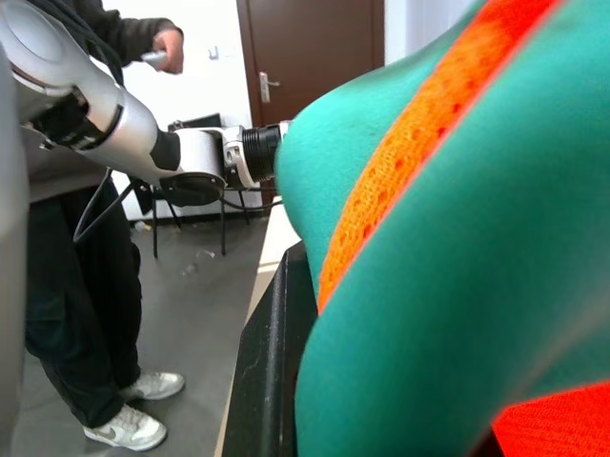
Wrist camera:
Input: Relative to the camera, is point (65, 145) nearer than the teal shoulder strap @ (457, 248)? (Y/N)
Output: N
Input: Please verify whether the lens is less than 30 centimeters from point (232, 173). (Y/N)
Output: N
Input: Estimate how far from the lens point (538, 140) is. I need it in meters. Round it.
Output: approx. 0.05 meters
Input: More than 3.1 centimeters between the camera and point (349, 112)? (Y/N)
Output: Y
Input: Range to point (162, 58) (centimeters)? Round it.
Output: approx. 75 centimeters
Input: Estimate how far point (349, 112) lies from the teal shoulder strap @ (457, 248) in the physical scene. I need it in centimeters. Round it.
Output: approx. 4 centimeters
